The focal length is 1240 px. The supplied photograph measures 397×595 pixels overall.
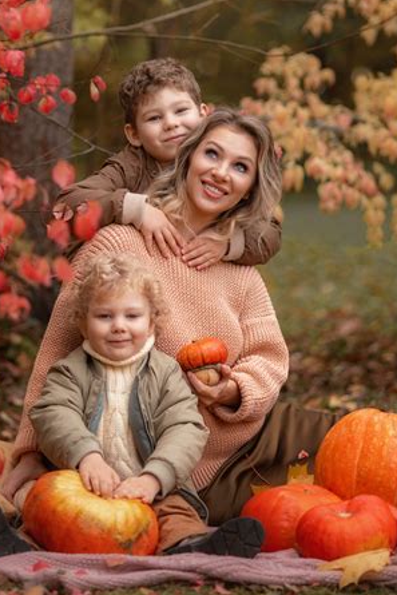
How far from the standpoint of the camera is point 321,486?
483cm

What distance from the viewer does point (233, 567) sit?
4004 millimetres

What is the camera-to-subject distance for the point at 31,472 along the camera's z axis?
463cm

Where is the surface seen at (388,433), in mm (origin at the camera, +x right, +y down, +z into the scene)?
(709, 508, 4694)

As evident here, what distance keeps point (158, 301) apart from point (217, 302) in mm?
482

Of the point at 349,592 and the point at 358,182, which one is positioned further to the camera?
the point at 358,182

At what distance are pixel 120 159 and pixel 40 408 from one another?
4.22 ft

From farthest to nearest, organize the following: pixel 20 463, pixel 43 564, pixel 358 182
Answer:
pixel 358 182, pixel 20 463, pixel 43 564

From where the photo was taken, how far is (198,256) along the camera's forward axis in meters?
4.82

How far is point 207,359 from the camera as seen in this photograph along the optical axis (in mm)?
4647

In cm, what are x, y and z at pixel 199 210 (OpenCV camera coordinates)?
(1, -34, 481)

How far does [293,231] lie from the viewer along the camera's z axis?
18197mm

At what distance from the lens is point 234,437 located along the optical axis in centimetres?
493

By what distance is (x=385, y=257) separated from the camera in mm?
16030

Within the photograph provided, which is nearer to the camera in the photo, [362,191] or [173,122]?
[173,122]

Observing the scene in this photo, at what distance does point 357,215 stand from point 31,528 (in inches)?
621

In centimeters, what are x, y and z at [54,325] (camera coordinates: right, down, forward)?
(-55, 11, 470)

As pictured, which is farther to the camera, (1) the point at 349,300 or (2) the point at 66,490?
(1) the point at 349,300

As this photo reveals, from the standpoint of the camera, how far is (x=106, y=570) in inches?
158

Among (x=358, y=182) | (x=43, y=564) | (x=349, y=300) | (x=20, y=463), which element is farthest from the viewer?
(x=349, y=300)

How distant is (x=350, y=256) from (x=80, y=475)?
480 inches

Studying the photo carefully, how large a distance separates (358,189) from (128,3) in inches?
282

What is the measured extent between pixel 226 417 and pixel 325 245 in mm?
12383
